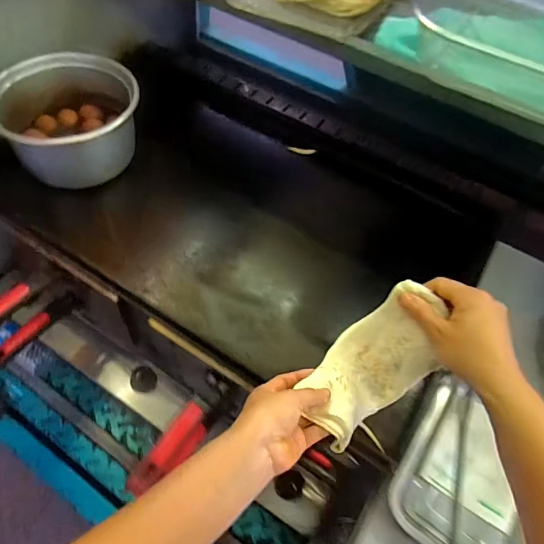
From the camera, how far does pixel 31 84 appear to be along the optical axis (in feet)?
2.269

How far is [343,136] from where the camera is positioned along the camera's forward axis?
32.84 inches

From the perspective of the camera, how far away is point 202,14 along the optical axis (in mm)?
1092

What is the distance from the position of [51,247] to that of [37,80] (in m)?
0.309

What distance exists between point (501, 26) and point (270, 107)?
39.9 cm

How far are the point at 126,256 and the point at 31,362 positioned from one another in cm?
34.9

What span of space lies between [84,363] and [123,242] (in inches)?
11.94

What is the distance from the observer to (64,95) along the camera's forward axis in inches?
29.22

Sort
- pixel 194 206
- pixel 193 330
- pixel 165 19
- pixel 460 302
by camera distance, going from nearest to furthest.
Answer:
pixel 460 302, pixel 193 330, pixel 194 206, pixel 165 19

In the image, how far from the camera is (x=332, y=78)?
1037 mm

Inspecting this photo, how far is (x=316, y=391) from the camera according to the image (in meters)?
0.411

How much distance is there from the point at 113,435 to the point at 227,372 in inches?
15.24

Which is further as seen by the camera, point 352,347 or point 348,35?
point 348,35

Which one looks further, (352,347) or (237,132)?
(237,132)

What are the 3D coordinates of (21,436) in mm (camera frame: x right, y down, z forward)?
(-518, 340, 783)

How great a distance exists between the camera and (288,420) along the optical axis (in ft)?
1.188

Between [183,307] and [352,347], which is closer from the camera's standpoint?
[352,347]

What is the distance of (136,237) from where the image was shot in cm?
72.1

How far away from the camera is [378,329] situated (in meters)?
0.468

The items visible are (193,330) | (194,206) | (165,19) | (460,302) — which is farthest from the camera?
(165,19)

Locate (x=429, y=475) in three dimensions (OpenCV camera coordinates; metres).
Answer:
(0.209, 0.275, 0.566)

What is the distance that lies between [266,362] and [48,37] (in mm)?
742

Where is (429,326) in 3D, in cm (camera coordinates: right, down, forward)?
(14.9, 5.4, 41.0)
